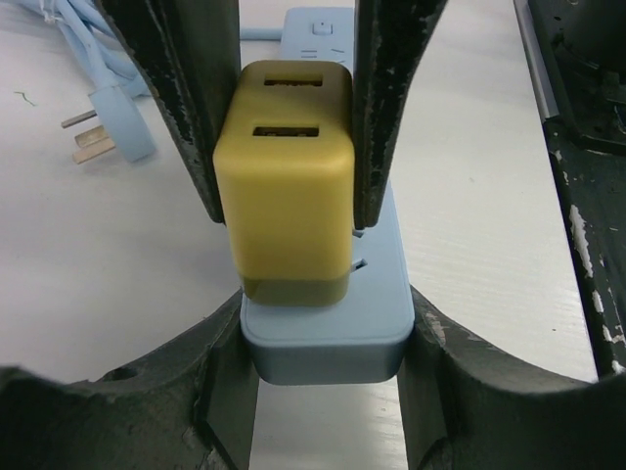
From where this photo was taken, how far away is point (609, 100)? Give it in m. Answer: Roughly 0.274 m.
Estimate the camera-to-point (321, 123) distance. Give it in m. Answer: Roughly 0.081 m.
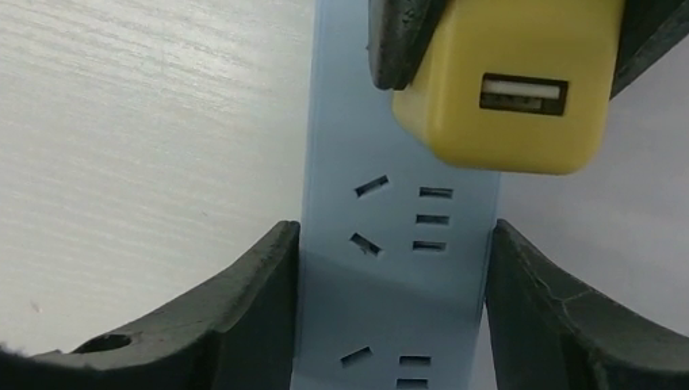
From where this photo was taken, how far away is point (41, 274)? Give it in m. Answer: Roughly 0.176 m.
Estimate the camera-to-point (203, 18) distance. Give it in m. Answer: Roughly 0.147 m.
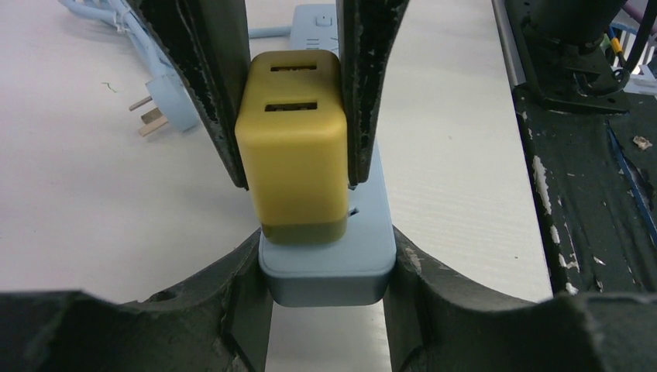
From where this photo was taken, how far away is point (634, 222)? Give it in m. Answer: Roughly 0.204 m.
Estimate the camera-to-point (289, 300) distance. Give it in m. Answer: Roughly 0.110 m.
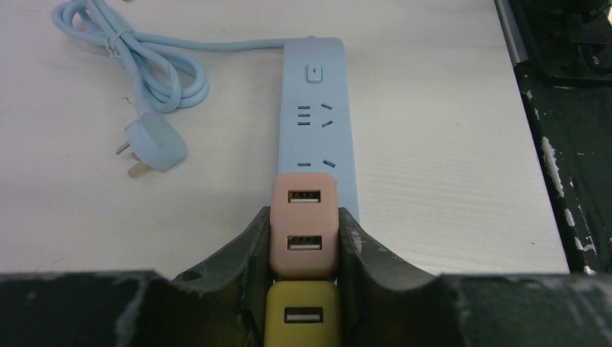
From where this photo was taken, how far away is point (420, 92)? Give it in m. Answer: Roughly 0.245 m.
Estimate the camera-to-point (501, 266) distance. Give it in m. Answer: Roughly 0.179 m.
